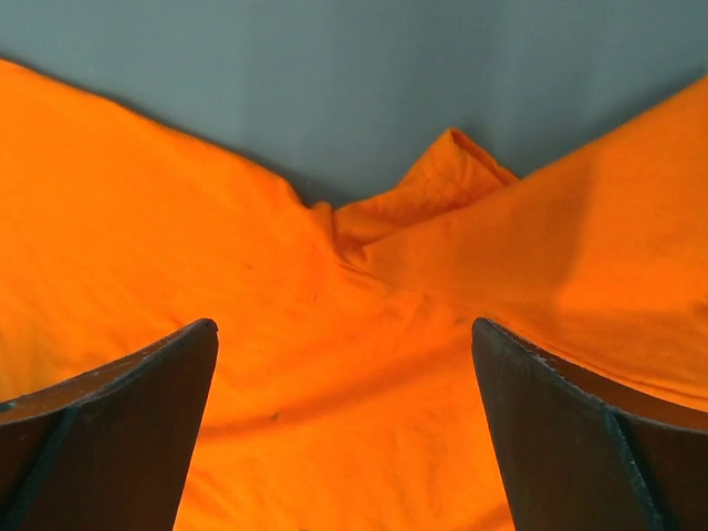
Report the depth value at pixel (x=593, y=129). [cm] 16.4cm
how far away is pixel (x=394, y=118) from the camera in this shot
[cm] 18.8cm
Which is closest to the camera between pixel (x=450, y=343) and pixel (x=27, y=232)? pixel (x=450, y=343)
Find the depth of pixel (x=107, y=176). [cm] 23.9cm
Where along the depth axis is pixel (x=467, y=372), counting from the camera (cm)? 19.5cm
